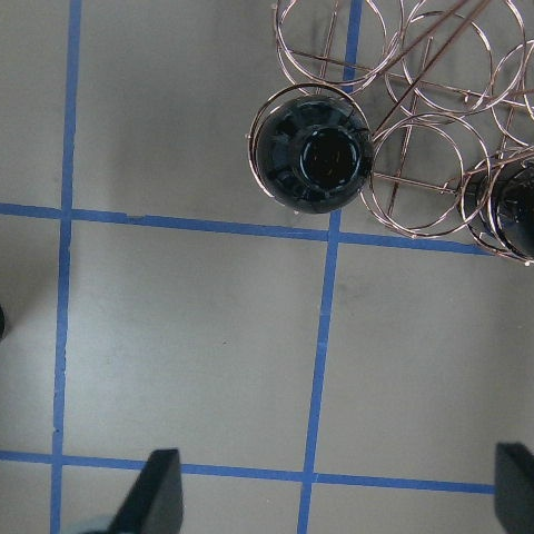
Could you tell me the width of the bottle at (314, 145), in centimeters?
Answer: 6.8 cm wide.
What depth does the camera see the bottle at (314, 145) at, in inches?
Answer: 8.3 in, roughly.
